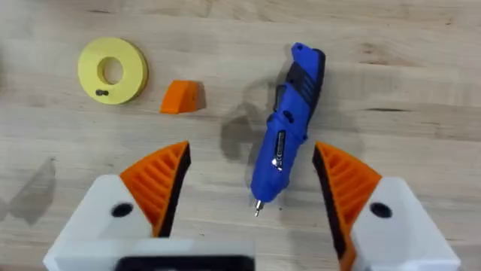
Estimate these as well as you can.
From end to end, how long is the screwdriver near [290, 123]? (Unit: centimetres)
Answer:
20.5 centimetres
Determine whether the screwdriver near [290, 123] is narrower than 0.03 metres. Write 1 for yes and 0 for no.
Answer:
0
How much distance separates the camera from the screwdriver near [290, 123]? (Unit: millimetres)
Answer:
339 millimetres
